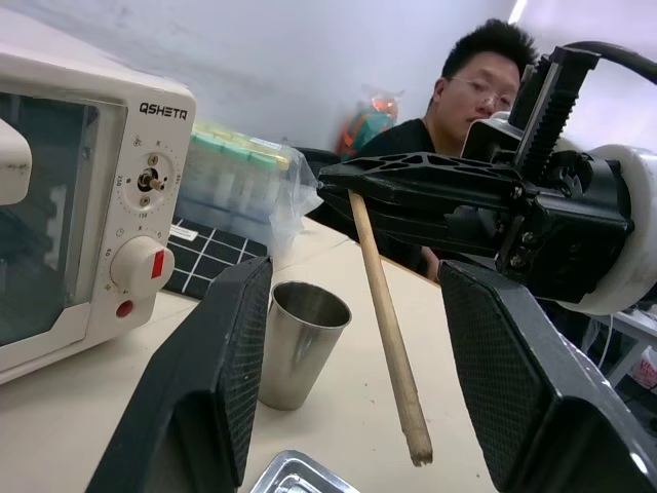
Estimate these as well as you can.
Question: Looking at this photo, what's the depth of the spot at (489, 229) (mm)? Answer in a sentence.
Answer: Judging by eye, the spot at (489, 229) is 162 mm from the camera.

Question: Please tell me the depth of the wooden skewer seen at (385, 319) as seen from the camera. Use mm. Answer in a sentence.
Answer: The wooden skewer seen at (385, 319) lies at roughly 99 mm from the camera.

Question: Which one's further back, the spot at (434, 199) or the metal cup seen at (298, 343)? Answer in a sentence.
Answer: Of the spot at (434, 199) and the metal cup seen at (298, 343), the camera is farther from the metal cup seen at (298, 343).

